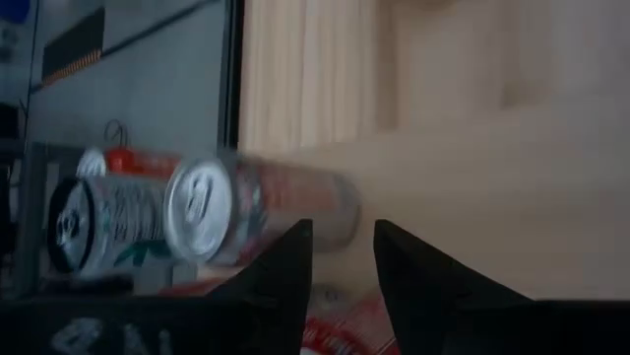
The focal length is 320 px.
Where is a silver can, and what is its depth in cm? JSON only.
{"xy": [105, 241], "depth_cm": 14.8}
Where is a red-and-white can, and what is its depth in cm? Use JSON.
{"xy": [119, 161], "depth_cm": 22.1}
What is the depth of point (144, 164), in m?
0.23
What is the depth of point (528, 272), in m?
0.18
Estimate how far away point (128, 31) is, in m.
2.58
